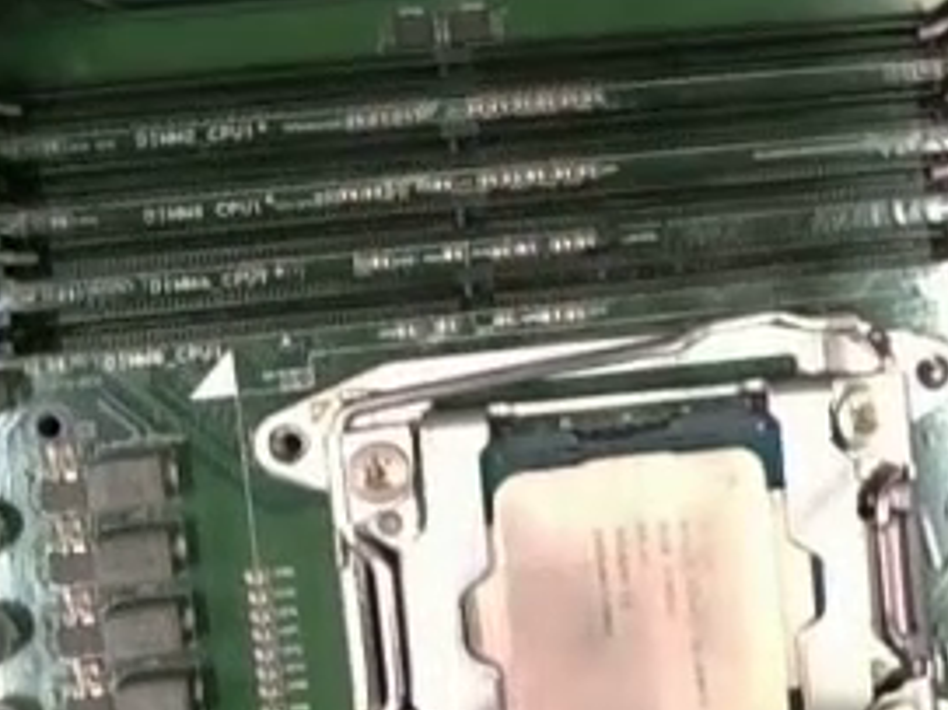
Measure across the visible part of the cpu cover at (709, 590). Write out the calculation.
True span ≈ 8.3 cm
Edges: (346, 639), (925, 561)
Span in the image = √((925 − 346)² + (639 − 561)²) = 584 px
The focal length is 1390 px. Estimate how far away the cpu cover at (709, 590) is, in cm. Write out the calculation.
Depth = focal length × true span / span in the image = 1390 × 8.3 / 584 = 19.8 cm
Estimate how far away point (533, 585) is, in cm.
19.2
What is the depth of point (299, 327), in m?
0.195
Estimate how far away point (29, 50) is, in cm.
18.9
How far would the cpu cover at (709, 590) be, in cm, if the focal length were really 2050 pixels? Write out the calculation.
Depth = focal length × true span / span in the image = 2050 × 8.3 / 584 = 29.1 cm
